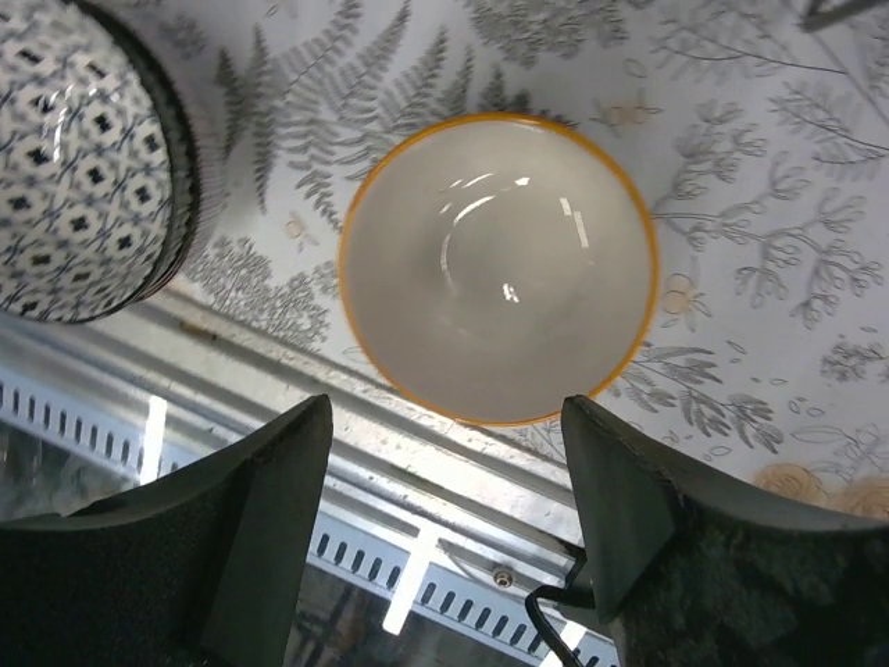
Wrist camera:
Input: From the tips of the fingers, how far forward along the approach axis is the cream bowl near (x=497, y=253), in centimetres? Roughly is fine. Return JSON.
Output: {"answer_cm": 10}
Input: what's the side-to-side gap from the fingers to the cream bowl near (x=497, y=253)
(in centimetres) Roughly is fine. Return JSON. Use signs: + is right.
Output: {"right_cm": 2}
